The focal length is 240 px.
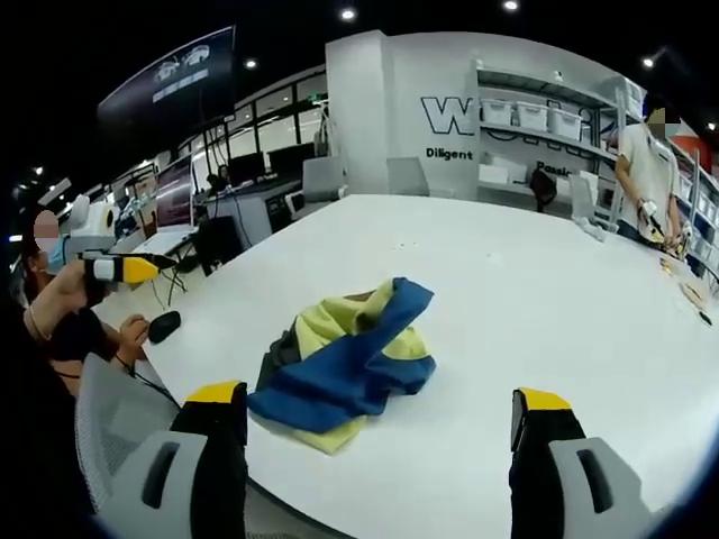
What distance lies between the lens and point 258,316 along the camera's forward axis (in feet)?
1.351

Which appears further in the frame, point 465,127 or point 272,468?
point 465,127

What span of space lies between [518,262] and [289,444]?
23.52 inches

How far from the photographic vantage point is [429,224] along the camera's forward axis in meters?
0.763

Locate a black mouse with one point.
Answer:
(165, 327)

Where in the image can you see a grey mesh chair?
(111, 434)

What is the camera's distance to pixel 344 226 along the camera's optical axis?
31.43 inches

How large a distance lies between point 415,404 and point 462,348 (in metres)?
0.113

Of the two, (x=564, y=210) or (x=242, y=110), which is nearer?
(x=564, y=210)

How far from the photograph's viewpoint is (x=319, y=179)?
7.390 ft

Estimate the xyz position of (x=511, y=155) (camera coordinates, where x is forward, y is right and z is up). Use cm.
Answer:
(202.1, 153.5, 139.3)

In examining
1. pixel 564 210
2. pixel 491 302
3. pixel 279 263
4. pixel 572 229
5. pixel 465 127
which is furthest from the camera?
pixel 465 127

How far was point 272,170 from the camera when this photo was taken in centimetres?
336.0

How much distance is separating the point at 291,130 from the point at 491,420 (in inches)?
168.83

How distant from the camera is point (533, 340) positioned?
30.4cm

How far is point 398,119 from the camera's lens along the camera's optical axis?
2.278 m

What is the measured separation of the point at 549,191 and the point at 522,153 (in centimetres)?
76.8

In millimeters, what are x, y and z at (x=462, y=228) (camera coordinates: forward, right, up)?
(717, 290, 172)

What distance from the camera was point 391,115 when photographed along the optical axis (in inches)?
85.69
